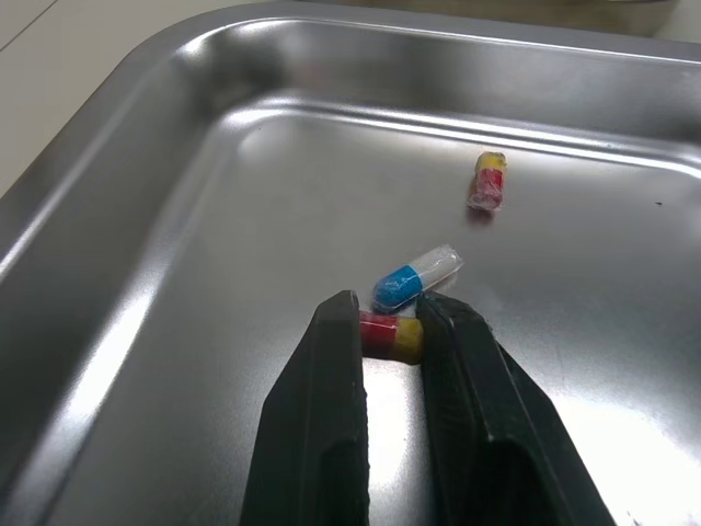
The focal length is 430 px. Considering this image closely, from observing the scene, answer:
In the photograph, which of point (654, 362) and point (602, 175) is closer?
point (654, 362)

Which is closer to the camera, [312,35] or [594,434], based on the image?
[594,434]

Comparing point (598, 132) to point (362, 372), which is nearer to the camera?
point (362, 372)

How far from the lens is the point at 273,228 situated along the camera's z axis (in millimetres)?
118

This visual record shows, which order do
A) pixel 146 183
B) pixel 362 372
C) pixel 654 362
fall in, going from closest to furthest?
pixel 362 372 < pixel 654 362 < pixel 146 183

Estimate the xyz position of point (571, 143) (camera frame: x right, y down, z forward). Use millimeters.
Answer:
(70, -39, 136)

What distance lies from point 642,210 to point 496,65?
2.40 inches

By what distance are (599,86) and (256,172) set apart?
0.109 m

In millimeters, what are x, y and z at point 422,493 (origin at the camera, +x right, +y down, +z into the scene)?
(13, 43, 81)

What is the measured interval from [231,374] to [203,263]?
32 mm

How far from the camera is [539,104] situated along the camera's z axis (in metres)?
0.137

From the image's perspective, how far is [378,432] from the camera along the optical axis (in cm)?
8.8

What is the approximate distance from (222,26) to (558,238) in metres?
0.120

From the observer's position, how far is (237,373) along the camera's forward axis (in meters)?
0.095

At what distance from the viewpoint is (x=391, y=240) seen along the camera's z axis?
0.116 m

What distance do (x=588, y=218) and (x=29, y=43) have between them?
21.5 centimetres

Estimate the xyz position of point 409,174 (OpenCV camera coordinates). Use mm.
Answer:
(18, -27, 129)

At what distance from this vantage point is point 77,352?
0.311 ft

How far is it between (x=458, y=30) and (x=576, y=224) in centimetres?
6.9

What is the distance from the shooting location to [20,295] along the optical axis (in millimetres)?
88

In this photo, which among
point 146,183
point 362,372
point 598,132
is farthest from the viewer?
point 598,132

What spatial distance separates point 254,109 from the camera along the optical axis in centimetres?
14.5

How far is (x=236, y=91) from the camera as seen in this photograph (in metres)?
0.143
